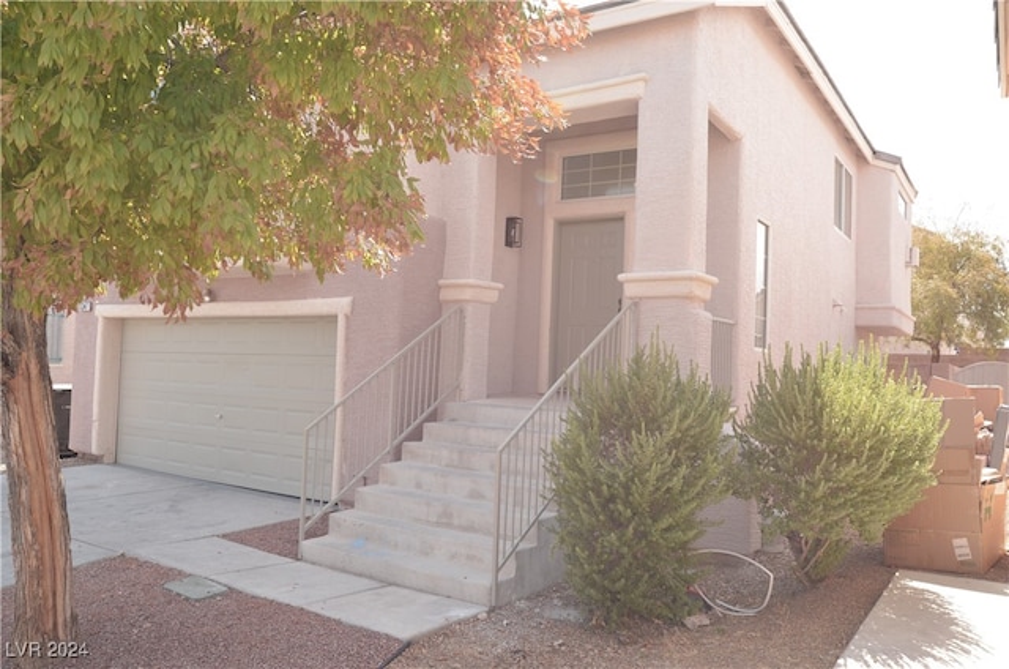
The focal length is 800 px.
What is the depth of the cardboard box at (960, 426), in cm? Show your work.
Edges: (958, 397), (958, 448)
Actual size ~ 37.8 cm
Size in pixels = 448 - 397 = 51 px
Depth = focal length * actual size / size in pixels = 800 * 37.8 / 51 = 592.9 cm
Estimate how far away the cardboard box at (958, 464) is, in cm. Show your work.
Edges: (934, 466), (982, 466)
Actual size ~ 35.3 cm
Size in pixels = 982 - 934 = 48 px
Depth = focal length * actual size / size in pixels = 800 * 35.3 / 48 = 588.3 cm
